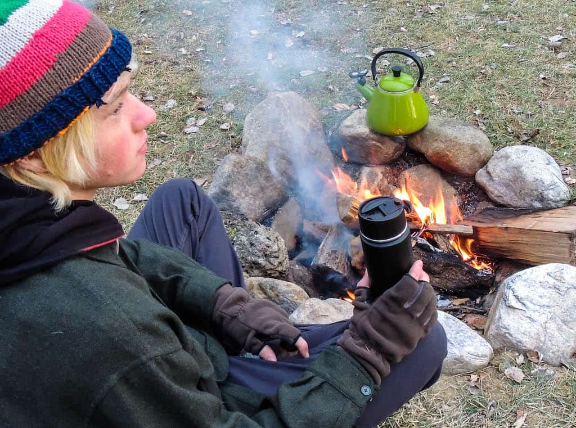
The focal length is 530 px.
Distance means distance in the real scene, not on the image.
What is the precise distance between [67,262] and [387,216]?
1023mm

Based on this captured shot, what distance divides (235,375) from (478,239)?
2.02 meters

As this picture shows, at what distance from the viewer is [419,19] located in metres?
6.10

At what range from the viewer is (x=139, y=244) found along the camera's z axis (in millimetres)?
2188

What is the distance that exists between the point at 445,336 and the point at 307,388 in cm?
62

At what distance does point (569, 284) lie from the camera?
2711 millimetres

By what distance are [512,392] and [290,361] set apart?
122cm

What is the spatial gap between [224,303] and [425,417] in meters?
1.17

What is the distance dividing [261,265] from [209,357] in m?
1.23

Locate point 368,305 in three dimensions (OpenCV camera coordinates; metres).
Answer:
(0.28, 0.32, 1.84)

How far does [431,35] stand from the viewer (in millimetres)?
5789

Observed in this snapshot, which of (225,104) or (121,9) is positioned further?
(121,9)

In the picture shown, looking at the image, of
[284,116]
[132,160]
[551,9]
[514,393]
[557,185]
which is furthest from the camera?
[551,9]

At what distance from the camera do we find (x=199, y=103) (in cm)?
521

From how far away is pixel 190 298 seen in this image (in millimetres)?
2104

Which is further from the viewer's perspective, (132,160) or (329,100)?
(329,100)

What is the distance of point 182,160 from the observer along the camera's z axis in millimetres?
4449

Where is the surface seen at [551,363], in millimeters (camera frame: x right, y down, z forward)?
(1307, 742, 2604)

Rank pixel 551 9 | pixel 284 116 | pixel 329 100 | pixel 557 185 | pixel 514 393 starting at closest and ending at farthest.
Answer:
pixel 514 393
pixel 557 185
pixel 284 116
pixel 329 100
pixel 551 9

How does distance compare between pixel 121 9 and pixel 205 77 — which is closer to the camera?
pixel 205 77

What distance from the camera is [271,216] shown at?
3.72 m

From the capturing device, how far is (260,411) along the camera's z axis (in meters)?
1.79

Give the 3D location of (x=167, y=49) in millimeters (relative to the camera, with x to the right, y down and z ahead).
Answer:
(-1432, -1957, 6234)
